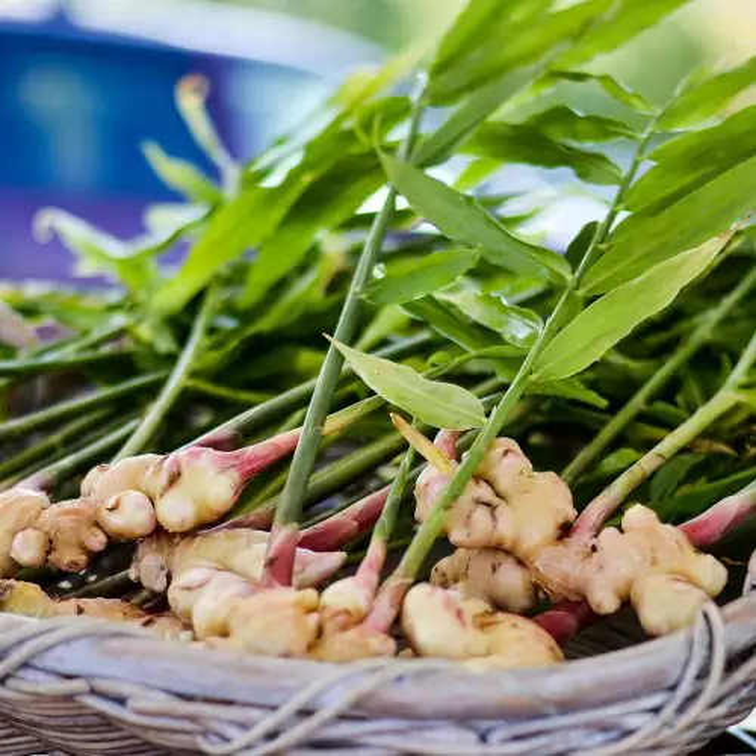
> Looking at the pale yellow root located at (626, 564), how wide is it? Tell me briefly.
Approximately 4.6 cm.
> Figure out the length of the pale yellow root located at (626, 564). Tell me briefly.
That's around 7.7 cm.
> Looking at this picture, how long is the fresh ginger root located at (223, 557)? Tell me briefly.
About 9.0 cm, I think.
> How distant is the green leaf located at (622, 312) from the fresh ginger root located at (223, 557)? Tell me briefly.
Looks like 20.1 cm.
